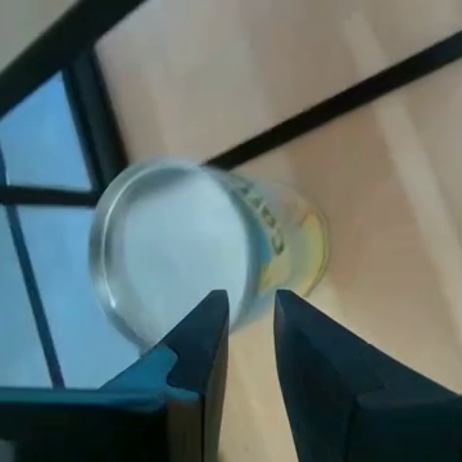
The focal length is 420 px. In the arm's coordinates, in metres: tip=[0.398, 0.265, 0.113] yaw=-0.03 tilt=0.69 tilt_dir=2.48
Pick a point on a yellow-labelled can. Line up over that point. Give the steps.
Yellow-labelled can: at (196, 250)
Spot straight below the gripper: (360, 281)
Error right in the picture ≈ -0.026 m
Error up in the picture ≈ 0.015 m
Picture right, in the arm's axes = (cos(yaw), sin(yaw)) = (cos(-0.03), sin(-0.03)) = (1.000, -0.030)
Picture up, in the arm's axes = (-sin(yaw), cos(yaw)) = (0.030, 1.000)
Move = error right × picture right + error up × picture up = -0.026 × (1.000, -0.030) + 0.015 × (0.030, 1.000) = (-0.026, 0.016) m
Goal = tip + move = (0.398, 0.265) + (-0.026, 0.016) = (0.372, 0.281) m
Length of the move = √((-0.026)² + 0.016²) = 0.031 m
Lined up before the move (within 0.02 m)? 0.031 ≥ 0.02, so no
